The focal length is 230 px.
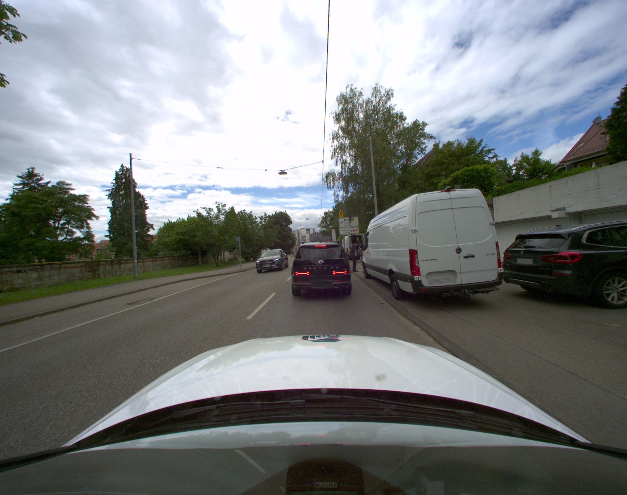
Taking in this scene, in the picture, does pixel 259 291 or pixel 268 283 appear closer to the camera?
pixel 259 291

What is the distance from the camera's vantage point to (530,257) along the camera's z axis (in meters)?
5.29

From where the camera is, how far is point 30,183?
197ft

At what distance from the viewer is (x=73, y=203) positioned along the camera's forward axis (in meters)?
41.0

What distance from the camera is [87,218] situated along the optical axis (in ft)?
134

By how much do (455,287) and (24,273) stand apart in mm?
19291

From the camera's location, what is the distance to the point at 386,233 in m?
6.95

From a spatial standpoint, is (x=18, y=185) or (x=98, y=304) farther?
(x=18, y=185)

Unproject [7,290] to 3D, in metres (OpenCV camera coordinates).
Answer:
(-14.96, 2.12, 11.31)

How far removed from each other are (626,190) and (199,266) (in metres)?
30.3

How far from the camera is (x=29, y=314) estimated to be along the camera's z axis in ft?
23.5

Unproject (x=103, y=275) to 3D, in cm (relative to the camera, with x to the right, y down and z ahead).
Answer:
(-1525, 208, 1672)

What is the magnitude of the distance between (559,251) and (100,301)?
14.2m

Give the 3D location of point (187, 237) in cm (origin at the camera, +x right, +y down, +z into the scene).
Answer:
(-1387, -95, 2504)

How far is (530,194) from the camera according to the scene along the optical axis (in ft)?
33.5

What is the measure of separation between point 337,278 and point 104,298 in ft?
31.1

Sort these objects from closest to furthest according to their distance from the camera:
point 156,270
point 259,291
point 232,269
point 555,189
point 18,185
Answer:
point 259,291 → point 555,189 → point 232,269 → point 156,270 → point 18,185

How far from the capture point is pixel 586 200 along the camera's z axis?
8.12 metres

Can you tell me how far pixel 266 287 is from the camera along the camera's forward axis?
29.7ft

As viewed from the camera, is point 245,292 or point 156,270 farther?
point 156,270

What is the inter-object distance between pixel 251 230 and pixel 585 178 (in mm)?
31785

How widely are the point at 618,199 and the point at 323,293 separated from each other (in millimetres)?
9526

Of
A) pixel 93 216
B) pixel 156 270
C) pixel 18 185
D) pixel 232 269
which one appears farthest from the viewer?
pixel 18 185
